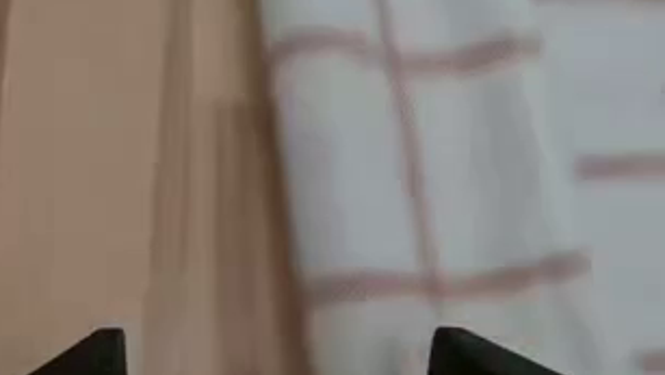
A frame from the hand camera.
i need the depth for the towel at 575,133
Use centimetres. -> I'd estimate 20.7 cm.
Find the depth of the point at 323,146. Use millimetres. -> I'd say 175 mm.
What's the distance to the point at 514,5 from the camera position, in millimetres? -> It's roughly 212 mm from the lens.
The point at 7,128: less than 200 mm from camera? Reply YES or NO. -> YES
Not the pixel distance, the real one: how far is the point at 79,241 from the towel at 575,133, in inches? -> roughly 5.4 in
